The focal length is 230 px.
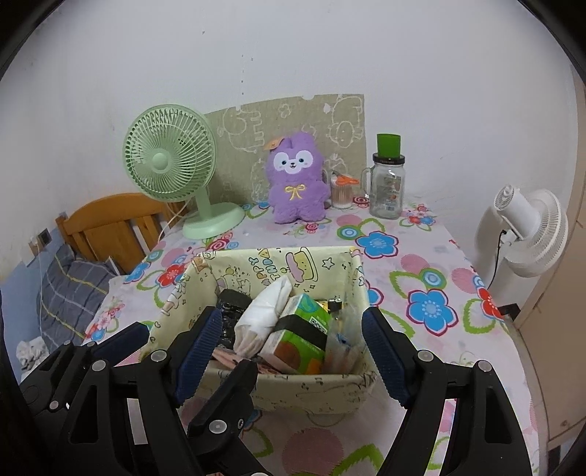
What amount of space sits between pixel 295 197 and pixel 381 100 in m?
0.339

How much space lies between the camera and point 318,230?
468mm

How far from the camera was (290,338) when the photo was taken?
6.97 inches

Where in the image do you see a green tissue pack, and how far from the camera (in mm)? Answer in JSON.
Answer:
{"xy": [304, 329], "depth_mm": 188}

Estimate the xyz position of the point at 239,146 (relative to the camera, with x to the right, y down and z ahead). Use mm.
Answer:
(-140, -282, 551)

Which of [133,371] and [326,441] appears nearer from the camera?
[133,371]

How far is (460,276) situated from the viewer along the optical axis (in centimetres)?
29.8

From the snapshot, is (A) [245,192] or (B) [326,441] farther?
(A) [245,192]

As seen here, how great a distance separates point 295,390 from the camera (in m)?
0.132

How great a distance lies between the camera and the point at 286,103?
47.4 cm

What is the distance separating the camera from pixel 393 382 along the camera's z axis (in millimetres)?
70

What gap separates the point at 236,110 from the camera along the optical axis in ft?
1.615

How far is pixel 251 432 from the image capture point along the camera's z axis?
0.170 metres

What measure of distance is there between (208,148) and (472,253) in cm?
90.1

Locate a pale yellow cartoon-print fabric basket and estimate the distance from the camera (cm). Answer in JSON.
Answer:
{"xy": [271, 261], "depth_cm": 25.9}

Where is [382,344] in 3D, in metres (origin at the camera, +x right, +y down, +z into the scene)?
(0.040, 0.040, 0.087)

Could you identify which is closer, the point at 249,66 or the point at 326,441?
the point at 326,441

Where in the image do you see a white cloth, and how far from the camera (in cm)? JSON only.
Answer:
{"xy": [265, 311], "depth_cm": 19.6}

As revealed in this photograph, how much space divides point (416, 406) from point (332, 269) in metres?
0.207

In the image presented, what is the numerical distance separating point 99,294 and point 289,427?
35.21 inches
